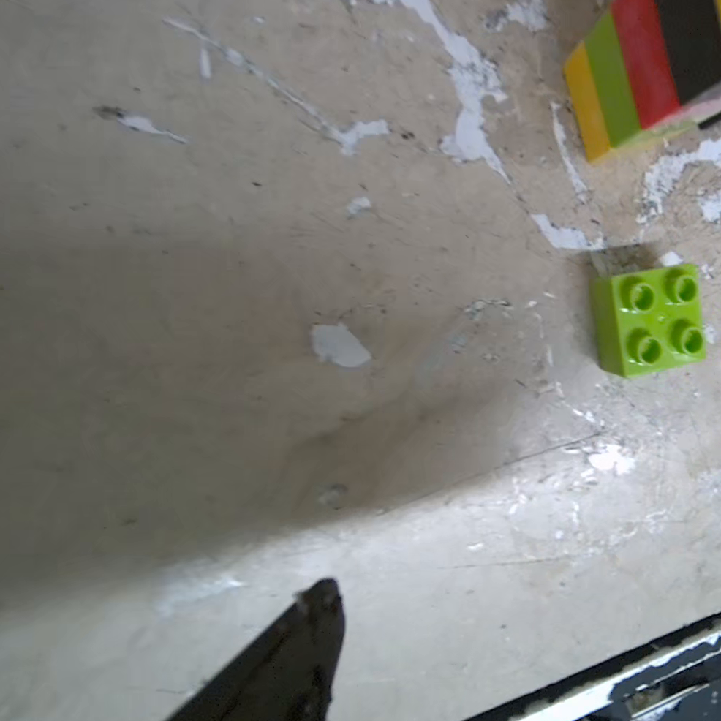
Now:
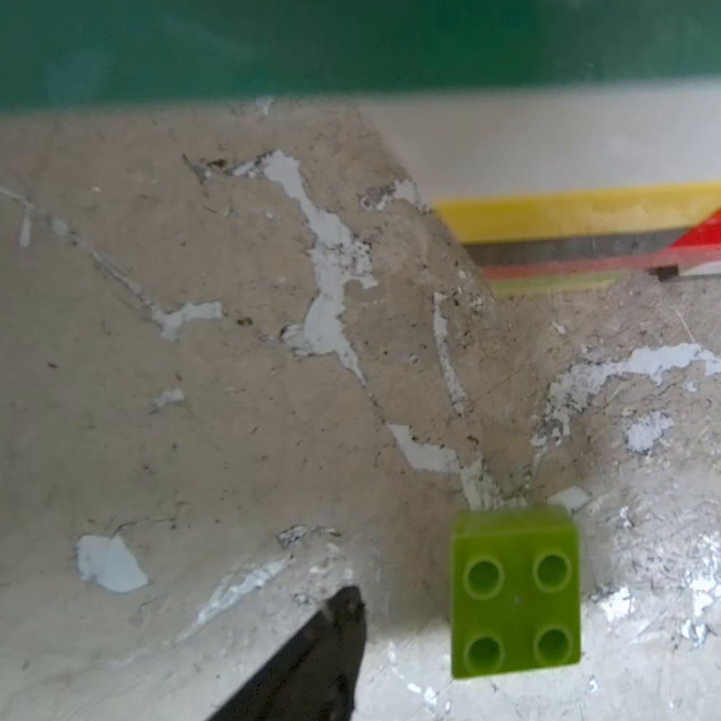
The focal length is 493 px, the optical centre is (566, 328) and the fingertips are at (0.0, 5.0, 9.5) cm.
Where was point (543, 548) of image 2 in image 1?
[679, 275]
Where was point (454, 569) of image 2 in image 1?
[618, 300]
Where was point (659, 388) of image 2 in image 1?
out of view
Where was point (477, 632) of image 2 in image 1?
[643, 336]
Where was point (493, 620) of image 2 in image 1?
[653, 327]
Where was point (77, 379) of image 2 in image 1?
[280, 195]
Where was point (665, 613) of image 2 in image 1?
out of view
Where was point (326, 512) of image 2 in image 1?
[496, 288]
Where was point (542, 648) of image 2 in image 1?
[687, 345]
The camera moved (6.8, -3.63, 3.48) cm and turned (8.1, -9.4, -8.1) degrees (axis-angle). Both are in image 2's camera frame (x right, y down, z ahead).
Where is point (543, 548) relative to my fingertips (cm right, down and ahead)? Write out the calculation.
Match in image 1: (679, 275)
Lens distortion: small
Corrected for the turn = (679, 275) rotated by (-8.1, 9.4, 8.1) degrees = (769, 367)
Disparity in x = 769 - 543 = 226 px
Pixels from centre = 769 - 566 = 203 px
Depth = (focal length · move right - pixels from centre · move ahead) / disparity = (493 · 6.8 - 203 · 3.48) / 226 = (3352.4 - 706.44) / 226 = 2645.96 / 226 = 11.7 cm
Right of the camera ≈ -0.5 cm
Down from the camera ≈ 4.9 cm
From the fingertips = (right, down, depth) - fingertips = (-0.5, 4.9, 11.7) - (0.0, 5.0, 9.5) = (-0.5, -0.1, 2.2) cm
Between the fingers? no
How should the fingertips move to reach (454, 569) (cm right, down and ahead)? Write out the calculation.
Match in image 1: (618, 300)
Lens distortion: small
Corrected for the turn = (618, 300) rotated by (-8.1, 9.4, 8.1) degrees = (701, 384)
Disparity in x = 701 - 454 = 247 px
Pixels from centre = 701 - 566 = 135 px
Depth = (focal length · move right - pixels from centre · move ahead) / disparity = (493 · 6.8 - 135 · 3.48) / 247 = (3352.4 - 469.8) / 247 = 2882.6 / 247 = 11.7 cm
Right of the camera ≈ -2.7 cm
Down from the camera ≈ 5.4 cm
From the fingertips = (right, down, depth) - fingertips = (-2.7, 5.4, 11.7) - (0.0, 5.0, 9.5) = (-2.7, 0.4, 2.2) cm
Between the fingers? no
